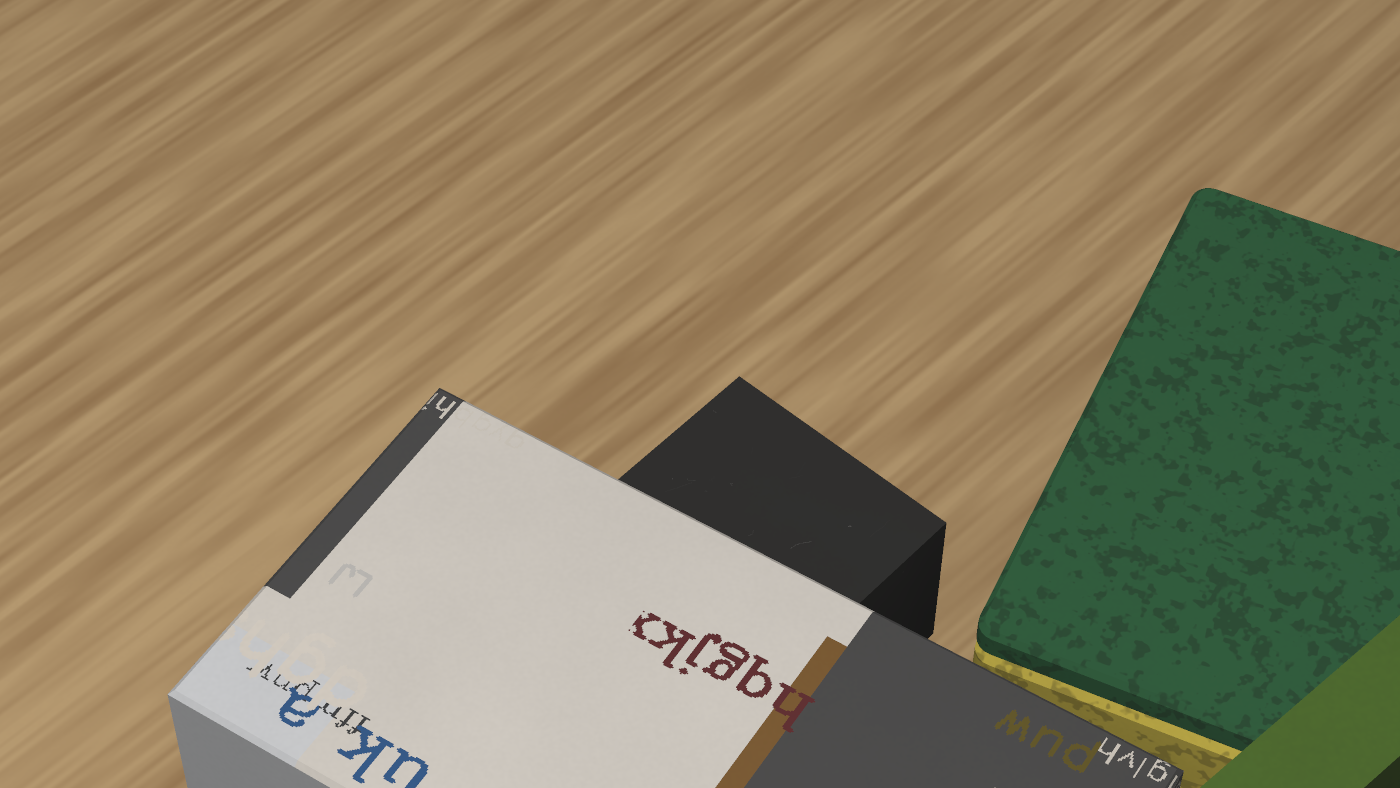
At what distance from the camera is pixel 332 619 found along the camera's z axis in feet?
1.490

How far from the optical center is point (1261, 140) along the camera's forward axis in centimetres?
61.7

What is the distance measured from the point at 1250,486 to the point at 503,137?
6.83 inches

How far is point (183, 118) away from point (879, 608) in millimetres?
186

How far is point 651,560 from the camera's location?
18.16 inches

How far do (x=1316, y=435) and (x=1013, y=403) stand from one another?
0.224 feet

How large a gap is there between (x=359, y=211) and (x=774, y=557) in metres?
0.132

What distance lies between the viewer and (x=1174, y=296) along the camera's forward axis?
0.543 metres

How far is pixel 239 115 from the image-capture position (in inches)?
24.34

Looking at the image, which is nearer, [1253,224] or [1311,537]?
[1311,537]

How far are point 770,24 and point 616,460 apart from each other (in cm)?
11.4

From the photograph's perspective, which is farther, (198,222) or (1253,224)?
(198,222)

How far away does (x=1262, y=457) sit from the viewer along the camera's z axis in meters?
0.521

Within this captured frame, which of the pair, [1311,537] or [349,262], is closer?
[1311,537]

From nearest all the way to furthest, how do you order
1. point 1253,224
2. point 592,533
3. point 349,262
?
point 592,533
point 1253,224
point 349,262

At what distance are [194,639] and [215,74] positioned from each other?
13.5cm

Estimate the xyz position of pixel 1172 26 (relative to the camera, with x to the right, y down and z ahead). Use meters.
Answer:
(0.095, -0.074, 0.637)

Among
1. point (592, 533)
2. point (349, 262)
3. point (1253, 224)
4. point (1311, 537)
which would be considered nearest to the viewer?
point (592, 533)

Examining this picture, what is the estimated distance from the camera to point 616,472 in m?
0.564

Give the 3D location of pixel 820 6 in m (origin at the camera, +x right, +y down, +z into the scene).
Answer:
(0.024, -0.078, 0.639)

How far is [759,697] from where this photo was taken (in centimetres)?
44.7

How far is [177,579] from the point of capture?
549 mm

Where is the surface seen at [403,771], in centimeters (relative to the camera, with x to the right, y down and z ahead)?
(-4.1, 5.2, 43.8)
